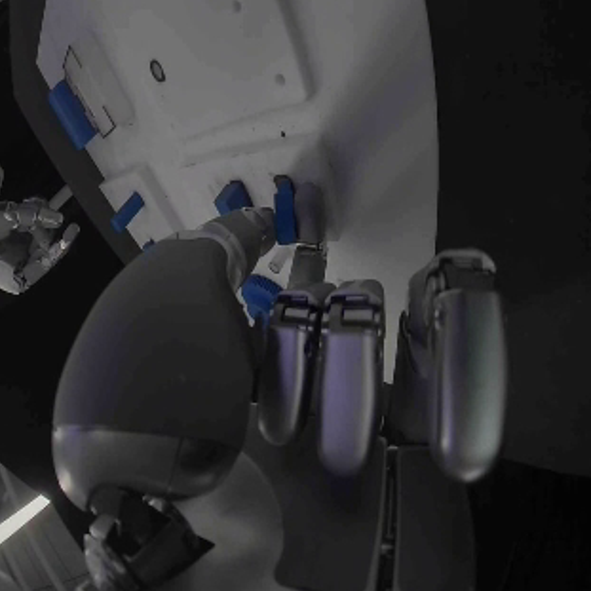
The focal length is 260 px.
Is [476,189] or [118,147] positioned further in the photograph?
[118,147]

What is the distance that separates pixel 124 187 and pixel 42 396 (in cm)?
113.3

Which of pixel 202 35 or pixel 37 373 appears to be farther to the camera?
pixel 37 373

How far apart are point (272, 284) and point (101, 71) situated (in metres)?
0.206

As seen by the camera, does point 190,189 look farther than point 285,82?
Yes

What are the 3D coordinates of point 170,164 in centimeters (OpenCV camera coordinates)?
(-10.4, -8.8, 18.7)

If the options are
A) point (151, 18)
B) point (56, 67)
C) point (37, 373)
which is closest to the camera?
point (151, 18)

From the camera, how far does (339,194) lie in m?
0.136

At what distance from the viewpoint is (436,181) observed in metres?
0.106

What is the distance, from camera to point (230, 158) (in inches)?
5.55

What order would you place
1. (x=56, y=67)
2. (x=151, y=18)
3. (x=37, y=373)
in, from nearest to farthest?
(x=151, y=18) < (x=56, y=67) < (x=37, y=373)

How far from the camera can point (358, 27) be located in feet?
0.250

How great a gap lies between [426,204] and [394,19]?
0.068 metres

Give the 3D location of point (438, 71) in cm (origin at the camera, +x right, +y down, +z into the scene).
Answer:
(5.9, -6.7, 7.9)

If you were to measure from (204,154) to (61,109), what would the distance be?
171 mm

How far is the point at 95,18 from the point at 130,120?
3.05 inches

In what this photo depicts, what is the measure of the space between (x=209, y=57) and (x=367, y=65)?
74 mm

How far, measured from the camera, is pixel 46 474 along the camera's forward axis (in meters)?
0.727

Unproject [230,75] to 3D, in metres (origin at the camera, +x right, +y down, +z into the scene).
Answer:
(-0.028, -0.084, 0.101)

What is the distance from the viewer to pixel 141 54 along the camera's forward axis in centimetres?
10.9

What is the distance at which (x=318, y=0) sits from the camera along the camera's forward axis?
0.074 m

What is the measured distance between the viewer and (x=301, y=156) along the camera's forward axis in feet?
0.391

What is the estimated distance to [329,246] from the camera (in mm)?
167
